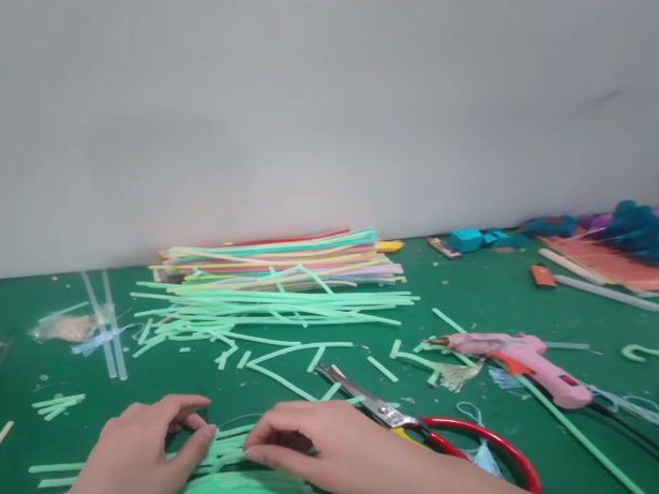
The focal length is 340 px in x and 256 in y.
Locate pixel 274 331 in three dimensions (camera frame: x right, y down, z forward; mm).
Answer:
(-66, 135, 399)

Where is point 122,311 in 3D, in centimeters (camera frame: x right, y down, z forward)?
(-28.1, 11.2, 41.3)

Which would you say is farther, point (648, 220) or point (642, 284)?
point (648, 220)

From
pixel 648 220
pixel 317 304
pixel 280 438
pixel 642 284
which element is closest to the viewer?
pixel 280 438

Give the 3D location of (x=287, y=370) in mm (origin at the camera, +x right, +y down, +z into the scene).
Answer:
(-43, 173, 340)

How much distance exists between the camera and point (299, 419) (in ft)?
0.696

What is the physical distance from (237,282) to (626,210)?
0.646 metres

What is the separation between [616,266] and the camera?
62.2 centimetres

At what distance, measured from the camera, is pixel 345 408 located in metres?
0.226

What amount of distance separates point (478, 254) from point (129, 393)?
0.596 m

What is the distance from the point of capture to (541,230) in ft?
2.333

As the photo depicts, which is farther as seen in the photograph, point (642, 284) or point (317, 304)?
point (642, 284)

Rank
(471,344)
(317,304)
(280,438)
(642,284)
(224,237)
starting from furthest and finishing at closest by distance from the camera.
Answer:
1. (224,237)
2. (642,284)
3. (317,304)
4. (471,344)
5. (280,438)

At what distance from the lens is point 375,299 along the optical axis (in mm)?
466

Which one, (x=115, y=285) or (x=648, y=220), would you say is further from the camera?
(x=648, y=220)

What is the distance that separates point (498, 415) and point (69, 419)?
0.407 metres

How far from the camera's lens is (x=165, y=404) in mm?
230

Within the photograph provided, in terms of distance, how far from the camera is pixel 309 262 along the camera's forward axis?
486 mm

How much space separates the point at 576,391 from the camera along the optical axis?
331mm

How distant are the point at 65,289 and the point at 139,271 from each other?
0.116 m

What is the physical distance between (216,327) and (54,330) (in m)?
0.201

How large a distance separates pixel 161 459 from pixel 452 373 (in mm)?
297

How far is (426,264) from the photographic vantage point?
595 mm
